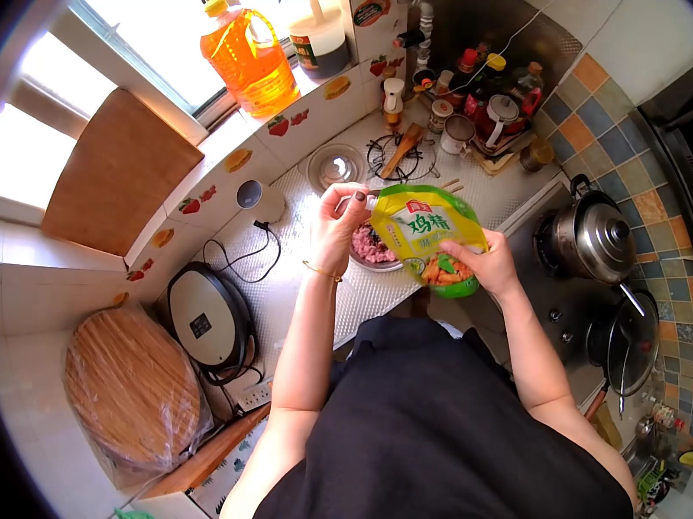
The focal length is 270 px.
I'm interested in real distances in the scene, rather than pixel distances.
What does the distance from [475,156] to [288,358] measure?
0.725 meters

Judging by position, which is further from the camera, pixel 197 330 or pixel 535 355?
pixel 197 330

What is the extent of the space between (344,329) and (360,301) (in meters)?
0.089

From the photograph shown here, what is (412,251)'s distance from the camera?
1.238 feet

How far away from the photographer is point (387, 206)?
336 millimetres

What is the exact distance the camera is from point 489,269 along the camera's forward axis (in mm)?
318

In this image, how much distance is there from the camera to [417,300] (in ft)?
4.501

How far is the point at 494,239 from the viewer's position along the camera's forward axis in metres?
0.316

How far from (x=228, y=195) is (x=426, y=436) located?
69.9 cm

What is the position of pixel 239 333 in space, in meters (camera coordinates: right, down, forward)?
(-0.289, 0.194, 0.655)

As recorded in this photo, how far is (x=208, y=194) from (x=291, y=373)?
19.64 inches

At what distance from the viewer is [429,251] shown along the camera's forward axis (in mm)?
373

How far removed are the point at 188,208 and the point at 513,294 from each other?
2.321 ft

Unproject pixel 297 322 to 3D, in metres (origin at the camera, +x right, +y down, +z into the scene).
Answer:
(-0.066, 0.084, 0.348)

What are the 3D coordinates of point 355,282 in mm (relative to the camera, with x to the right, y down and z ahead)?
(24, 60, 714)

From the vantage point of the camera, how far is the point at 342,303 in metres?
0.708

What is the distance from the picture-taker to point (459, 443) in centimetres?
17.4

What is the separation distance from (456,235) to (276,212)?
0.531m

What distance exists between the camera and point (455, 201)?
0.272m
